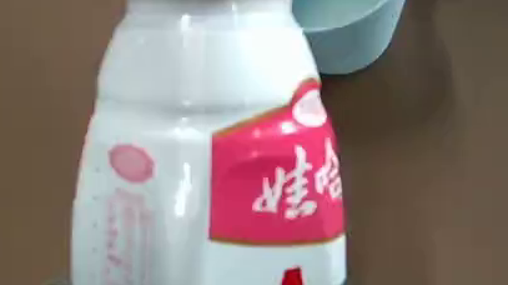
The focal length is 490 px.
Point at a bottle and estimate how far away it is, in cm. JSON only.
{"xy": [209, 240], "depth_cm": 8.4}
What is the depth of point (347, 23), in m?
0.167
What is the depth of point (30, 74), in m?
0.309
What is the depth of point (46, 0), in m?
0.323
